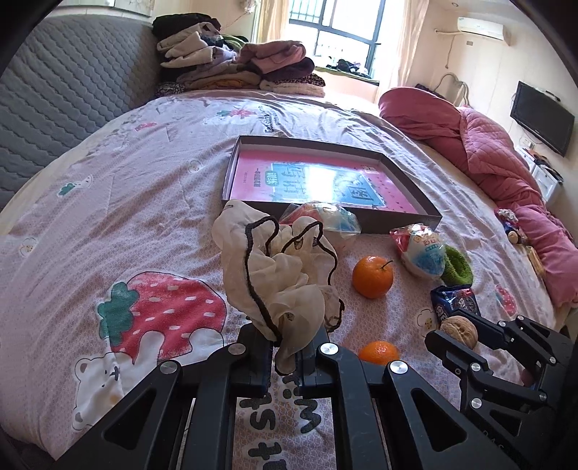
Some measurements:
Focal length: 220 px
depth from camera for the cream black-edged cloth at <278, 274>
Give it in m. Answer in JSON.
=> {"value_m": 0.087}
depth from camera for the point at <424, 128>
Give it in m. Answer in JSON.
=> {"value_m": 0.697}
depth from camera for the point at <110, 154>
Give it in m. Answer in JSON.
=> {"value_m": 0.330}
depth from camera for the point at <427, 122>
Give it in m. Answer in JSON.
=> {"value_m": 0.680}
depth from camera for the point at <362, 134>
Give it in m. Answer in JSON.
=> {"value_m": 0.587}
depth from camera for the point at <382, 71>
Give it in m. Answer in JSON.
=> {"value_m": 2.104}
So how far away from us is the point at <221, 92> in this picture in m? Answer in JSON.
=> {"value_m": 0.727}
